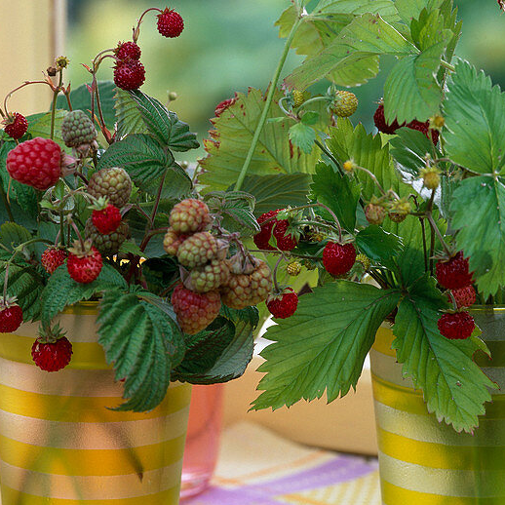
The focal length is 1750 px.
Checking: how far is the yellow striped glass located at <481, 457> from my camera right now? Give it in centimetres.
The depth is 58.6 centimetres.
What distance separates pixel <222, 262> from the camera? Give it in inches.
20.6 inches, roughly.
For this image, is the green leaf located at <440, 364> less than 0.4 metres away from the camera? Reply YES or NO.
NO
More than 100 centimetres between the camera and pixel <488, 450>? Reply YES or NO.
NO
